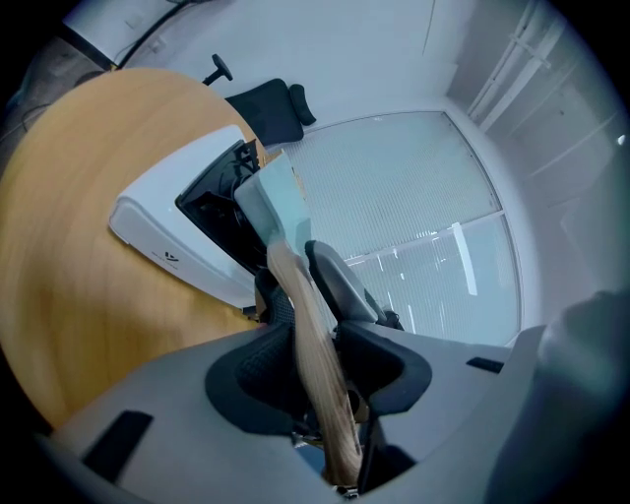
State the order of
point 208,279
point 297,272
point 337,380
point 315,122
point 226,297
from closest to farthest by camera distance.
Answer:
point 337,380
point 297,272
point 208,279
point 226,297
point 315,122

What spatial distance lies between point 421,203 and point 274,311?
109.9 centimetres

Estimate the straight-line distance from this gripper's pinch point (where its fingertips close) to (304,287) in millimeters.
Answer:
37

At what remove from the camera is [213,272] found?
12.1cm

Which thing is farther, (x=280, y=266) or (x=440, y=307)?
(x=440, y=307)

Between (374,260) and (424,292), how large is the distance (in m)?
0.383

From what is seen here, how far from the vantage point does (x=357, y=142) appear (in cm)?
96.0

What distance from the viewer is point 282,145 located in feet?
3.410

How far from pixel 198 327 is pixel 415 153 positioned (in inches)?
56.36

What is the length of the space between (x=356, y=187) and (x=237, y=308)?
3.132 ft

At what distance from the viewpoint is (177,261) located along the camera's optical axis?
0.335 ft

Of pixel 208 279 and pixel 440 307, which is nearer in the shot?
pixel 208 279

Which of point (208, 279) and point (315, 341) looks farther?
point (208, 279)

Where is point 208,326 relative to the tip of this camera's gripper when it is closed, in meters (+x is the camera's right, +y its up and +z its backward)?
(-0.147, -0.044, -0.044)

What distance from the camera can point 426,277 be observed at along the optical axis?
2.575ft

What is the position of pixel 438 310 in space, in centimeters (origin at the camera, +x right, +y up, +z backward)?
(77.0, -37.7, -74.3)

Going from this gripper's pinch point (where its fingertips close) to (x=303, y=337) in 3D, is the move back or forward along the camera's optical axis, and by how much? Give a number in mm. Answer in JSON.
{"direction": "back", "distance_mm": 32}

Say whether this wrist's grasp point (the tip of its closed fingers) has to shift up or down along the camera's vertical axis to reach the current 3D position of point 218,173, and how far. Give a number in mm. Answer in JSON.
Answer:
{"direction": "up", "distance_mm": 141}

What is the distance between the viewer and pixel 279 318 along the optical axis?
9.3cm

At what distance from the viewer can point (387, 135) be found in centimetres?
93.3

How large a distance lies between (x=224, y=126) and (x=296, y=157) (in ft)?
2.725

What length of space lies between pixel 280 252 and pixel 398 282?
896 mm

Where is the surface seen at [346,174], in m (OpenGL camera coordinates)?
(0.203, 0.522, -0.940)

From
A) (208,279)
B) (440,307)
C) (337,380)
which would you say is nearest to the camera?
(337,380)

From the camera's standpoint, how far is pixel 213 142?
0.137 meters

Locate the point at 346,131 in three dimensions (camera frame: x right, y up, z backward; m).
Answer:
(0.245, 0.956, -0.986)

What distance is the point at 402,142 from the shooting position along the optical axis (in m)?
0.908
